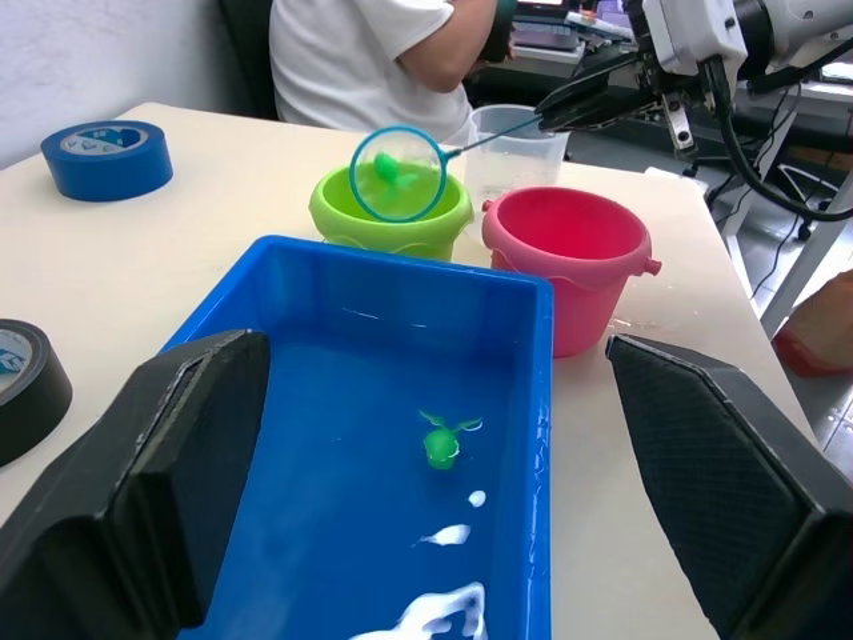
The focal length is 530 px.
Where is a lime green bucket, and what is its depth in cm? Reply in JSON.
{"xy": [341, 220], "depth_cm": 34.3}
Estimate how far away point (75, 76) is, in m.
0.705
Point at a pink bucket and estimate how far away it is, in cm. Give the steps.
Pixel: (576, 239)
Endpoints: (527, 189), (613, 310)
Apparent size = sqrt((613 - 527)^2 + (310 - 189)^2) = 148 px
Real size ≈ 10.8 cm
Distance from the camera = focal length * real size / apparent size = 530 * 10.8 / 148 = 38.7 cm
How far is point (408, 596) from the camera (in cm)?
22.7
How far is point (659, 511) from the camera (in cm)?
8.1
